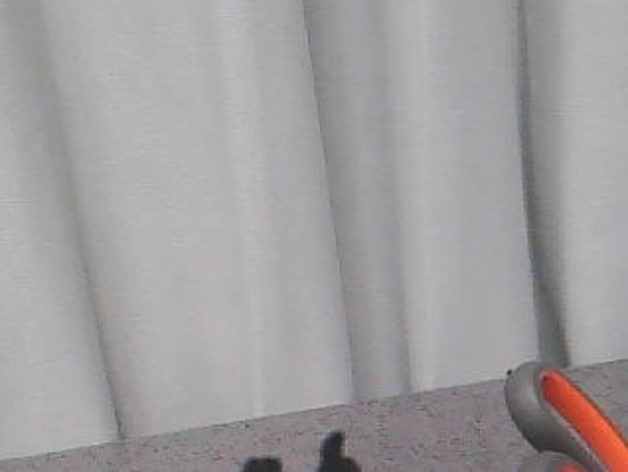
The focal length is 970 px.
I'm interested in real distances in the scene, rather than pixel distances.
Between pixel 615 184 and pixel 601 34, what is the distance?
9.8 cm

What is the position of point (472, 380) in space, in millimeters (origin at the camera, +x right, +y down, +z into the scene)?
(109, 99, 668)

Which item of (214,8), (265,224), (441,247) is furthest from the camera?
(441,247)

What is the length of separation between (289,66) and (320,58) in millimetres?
47

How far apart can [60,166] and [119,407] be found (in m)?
0.174

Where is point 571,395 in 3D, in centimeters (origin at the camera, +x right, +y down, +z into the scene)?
(8.0, 5.0, 30.4)

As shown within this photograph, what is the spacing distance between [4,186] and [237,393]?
20.5 cm

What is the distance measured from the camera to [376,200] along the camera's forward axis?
0.631 m

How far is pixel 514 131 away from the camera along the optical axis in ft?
2.065

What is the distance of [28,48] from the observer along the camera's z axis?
0.554 meters

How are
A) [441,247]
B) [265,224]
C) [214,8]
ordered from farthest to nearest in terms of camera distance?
[441,247] > [265,224] > [214,8]

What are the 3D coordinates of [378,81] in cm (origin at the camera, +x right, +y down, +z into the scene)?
(4.0, -9.5, 60.4)

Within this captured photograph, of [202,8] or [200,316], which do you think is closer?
[202,8]

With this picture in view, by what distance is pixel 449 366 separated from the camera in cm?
66.0

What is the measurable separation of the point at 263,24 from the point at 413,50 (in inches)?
3.67

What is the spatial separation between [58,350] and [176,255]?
0.094 meters

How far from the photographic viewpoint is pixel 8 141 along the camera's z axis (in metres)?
0.547

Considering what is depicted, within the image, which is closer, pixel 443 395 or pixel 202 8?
pixel 202 8

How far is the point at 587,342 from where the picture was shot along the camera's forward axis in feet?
2.242

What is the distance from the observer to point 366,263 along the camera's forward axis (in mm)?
647

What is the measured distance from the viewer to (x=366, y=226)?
63.8cm

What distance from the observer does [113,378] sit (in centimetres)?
64.5

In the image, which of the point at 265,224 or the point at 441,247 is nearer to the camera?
the point at 265,224
